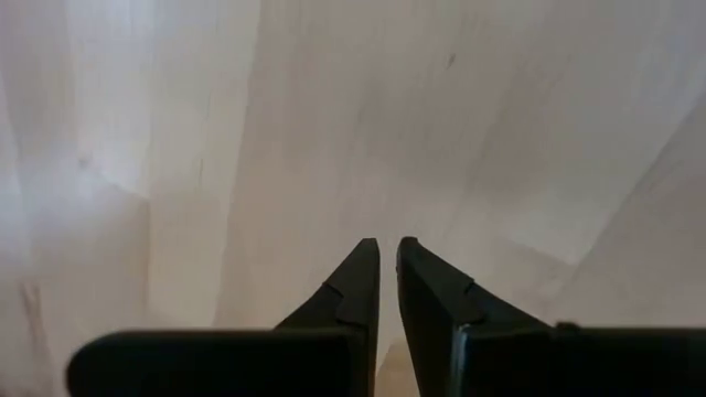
Of the point at 702,153 and the point at 236,178, the one farther from the camera is the point at 236,178.
Depth-wise, the point at 385,165 exceeds the point at 576,111 by 2.7 centimetres.
In this image, the depth of the point at 492,202 is roughly 13.2 centimetres.
The point at 327,132 lies at a distance from the point at 385,165 of about 2.7 centimetres.
